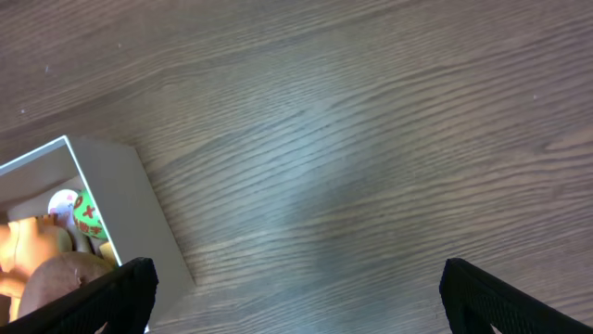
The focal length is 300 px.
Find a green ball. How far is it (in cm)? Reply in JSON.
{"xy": [85, 216], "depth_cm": 29.6}
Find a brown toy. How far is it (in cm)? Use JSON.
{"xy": [33, 240], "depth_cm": 30.3}
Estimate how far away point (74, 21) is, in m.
0.378
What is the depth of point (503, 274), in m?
0.331
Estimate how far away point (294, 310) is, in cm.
34.6
